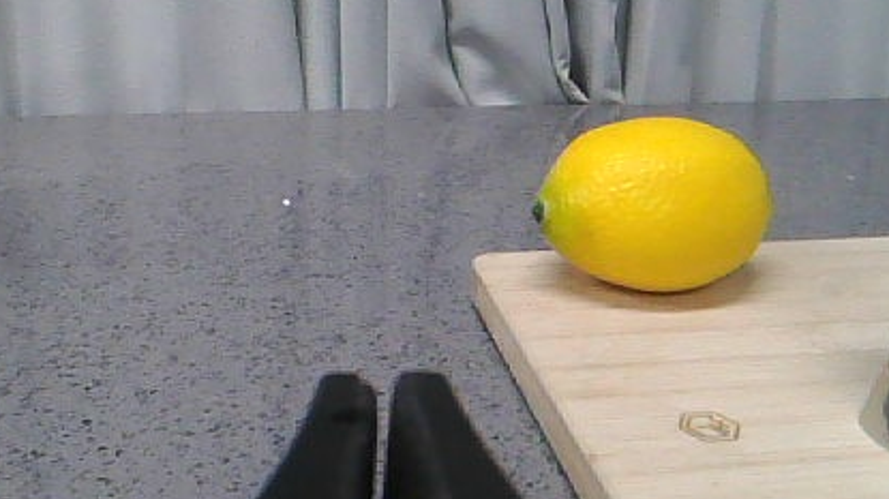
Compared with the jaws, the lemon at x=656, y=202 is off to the right.
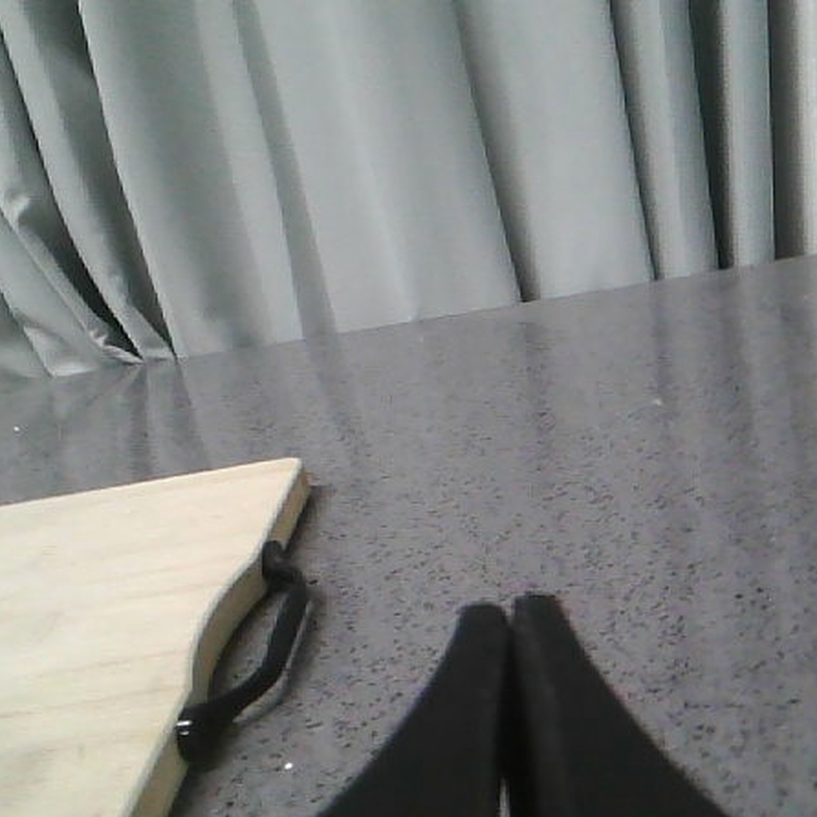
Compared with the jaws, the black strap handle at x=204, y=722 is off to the left.
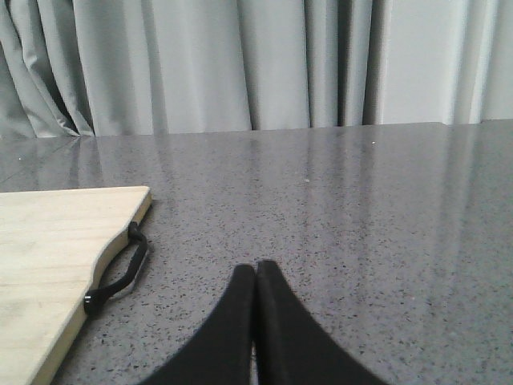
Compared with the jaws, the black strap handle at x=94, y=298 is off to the left.
